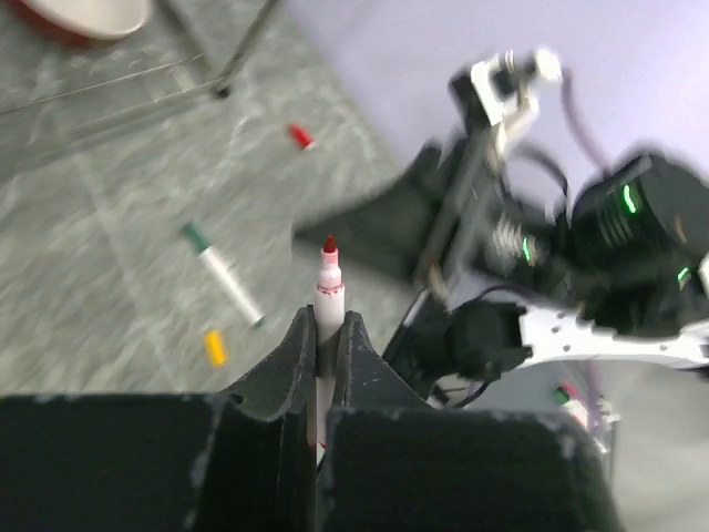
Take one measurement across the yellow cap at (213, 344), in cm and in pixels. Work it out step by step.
True span ≈ 3.4 cm
Endpoints: (209, 332), (222, 366)
Apparent span = √((222 − 209)² + (366 − 332)²) = 36 px
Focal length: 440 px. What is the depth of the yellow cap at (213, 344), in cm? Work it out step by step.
Distance from the camera = focal length × true span ÷ apparent span = 440 × 3.4 ÷ 36 = 41.6 cm
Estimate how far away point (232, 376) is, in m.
0.407
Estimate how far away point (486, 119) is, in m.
0.268
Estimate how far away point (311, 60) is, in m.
0.634
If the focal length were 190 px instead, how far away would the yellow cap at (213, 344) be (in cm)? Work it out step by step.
Distance from the camera = focal length × true span ÷ apparent span = 190 × 3.4 ÷ 36 = 17.9 cm
